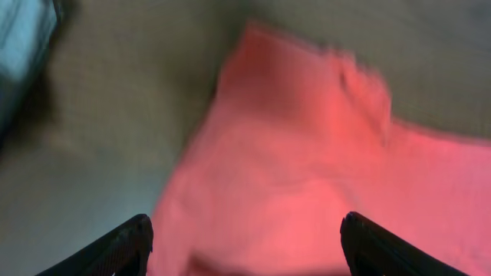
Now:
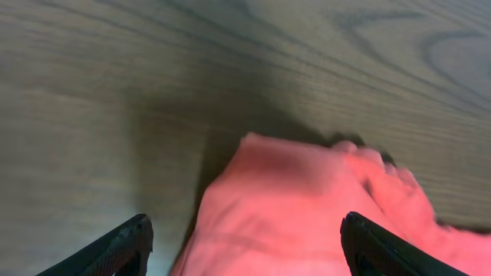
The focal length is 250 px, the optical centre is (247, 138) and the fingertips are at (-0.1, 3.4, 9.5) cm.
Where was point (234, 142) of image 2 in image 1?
[239, 28]
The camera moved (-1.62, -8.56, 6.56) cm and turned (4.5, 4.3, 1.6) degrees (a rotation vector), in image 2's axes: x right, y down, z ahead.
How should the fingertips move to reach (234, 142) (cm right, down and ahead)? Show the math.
Same point in image 1: (239, 28)
Lens distortion: small
Without the rotation = (239, 28) rotated by (-4.5, -4.3, -1.6) degrees = (218, 51)
Parallax in y = 51 - 142 = -91 px
Pixels from centre = 51 - 138 = -87 px
Depth = (focal length * move down - pixels from centre * move ahead) / parallax = (250 * (-8.56) - (-87) * 6.56) / (-91) = (-2140 - (-570.72)) / (-91) = -1569.28 / (-91) = 17.2 cm
Right of the camera = (x - centre x) * depth / focal length = (234 - 247) * 17.2 / 250 = -0.9 cm
Down from the camera = (y - centre y) * depth / focal length = (142 - 138) * 17.2 / 250 = 0.3 cm
From the fingertips = (right, down, depth) - fingertips = (-0.9, 0.3, 17.2) - (-0.1, 3.4, 9.5) = (-0.8, -3.1, 7.7) cm
Between the fingers? no
